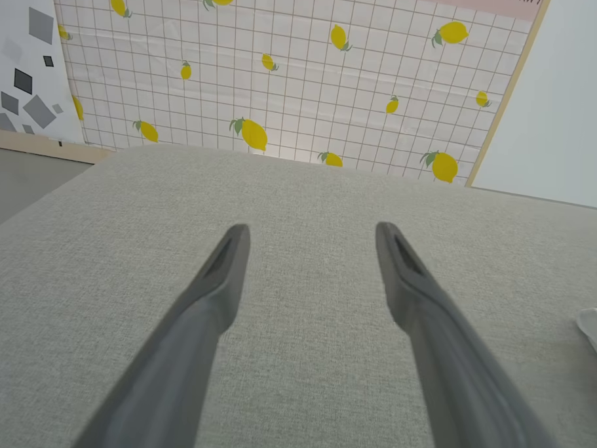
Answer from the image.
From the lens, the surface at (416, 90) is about 87.0 cm away.
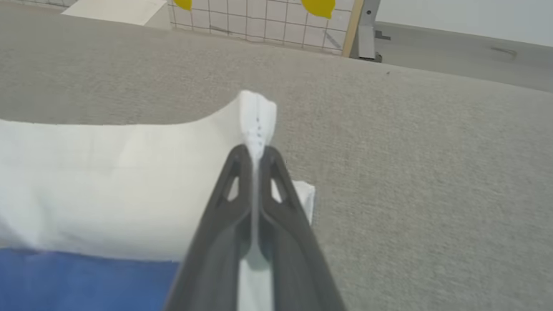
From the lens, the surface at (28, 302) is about 15.1 cm away.
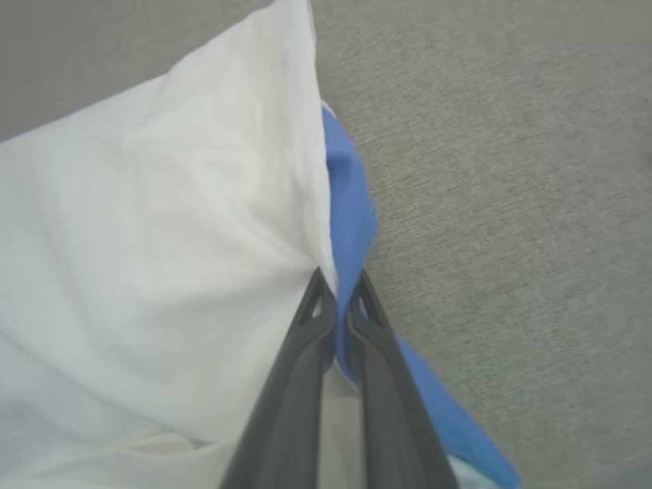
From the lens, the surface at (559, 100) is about 14.0 cm away.
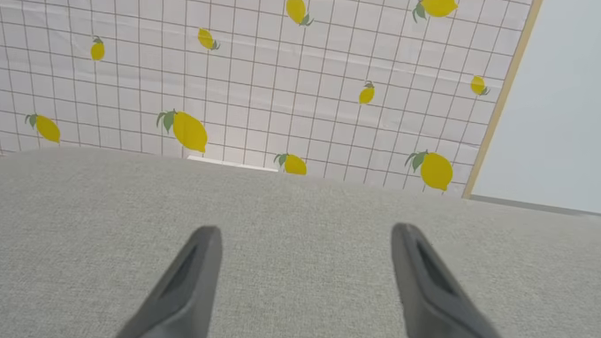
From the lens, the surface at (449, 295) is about 9.5 cm away.
